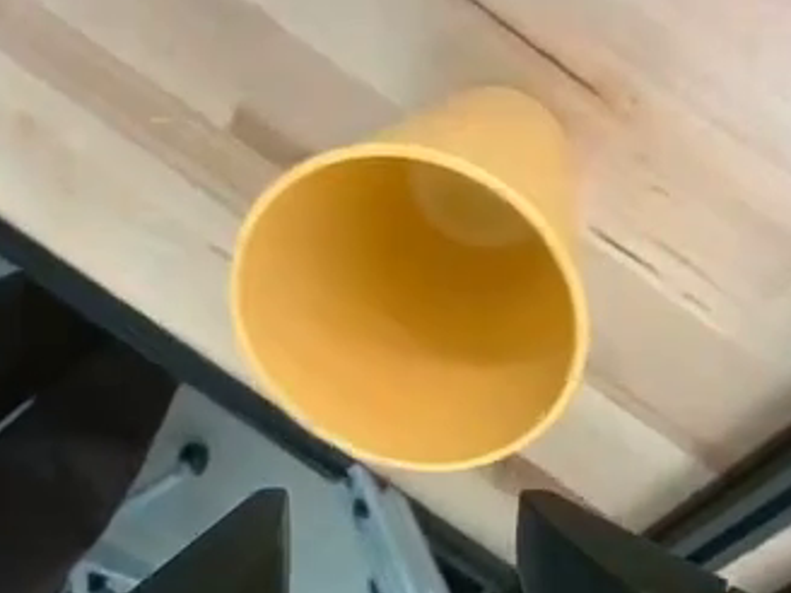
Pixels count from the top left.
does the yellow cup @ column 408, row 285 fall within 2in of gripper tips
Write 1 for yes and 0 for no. 0
